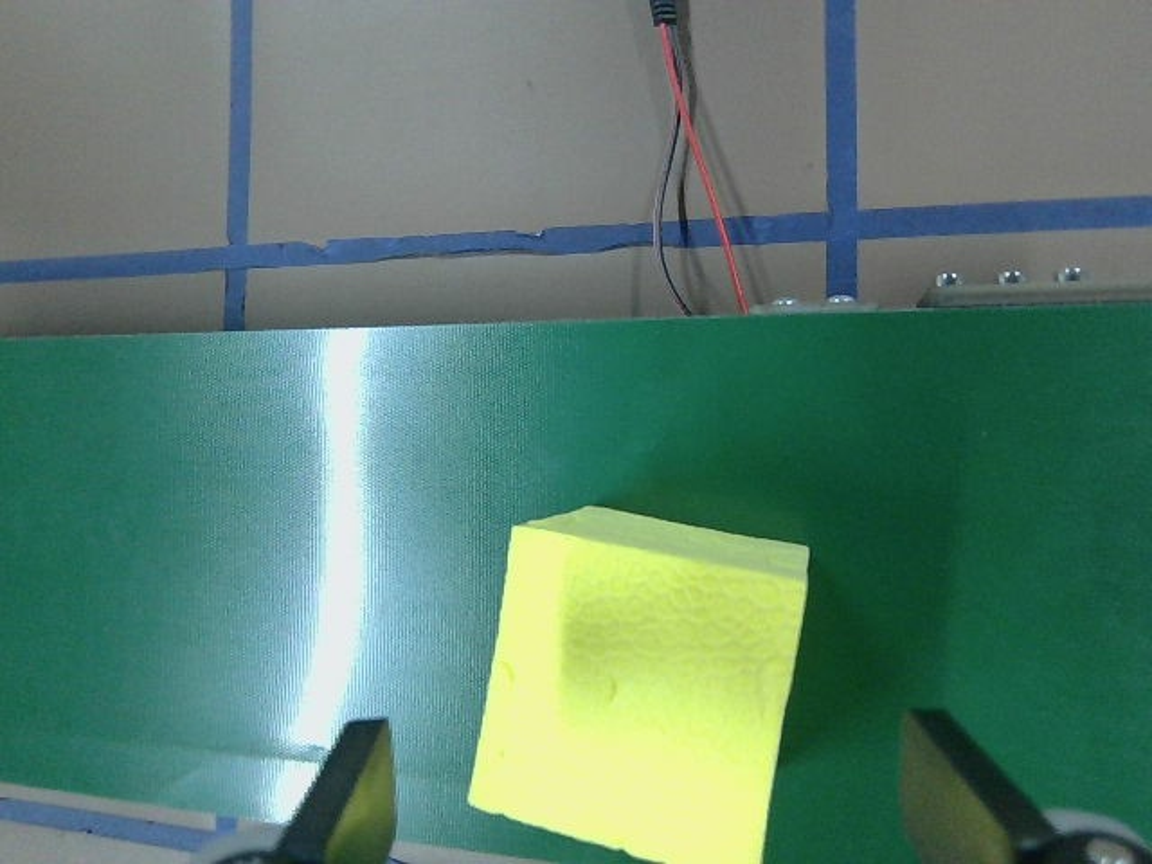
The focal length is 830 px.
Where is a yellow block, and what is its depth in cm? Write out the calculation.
Pixel: (645, 657)
Edges: (494, 661), (783, 710)
Apparent span = sqrt((783 - 494)^2 + (710 - 661)^2) = 293 px
True span: about 5.7 cm
Distance from the camera = focal length * true span / apparent span = 830 * 5.7 / 293 = 16.1 cm
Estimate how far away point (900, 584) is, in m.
0.209
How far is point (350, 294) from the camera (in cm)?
32.8
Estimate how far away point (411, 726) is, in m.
0.240
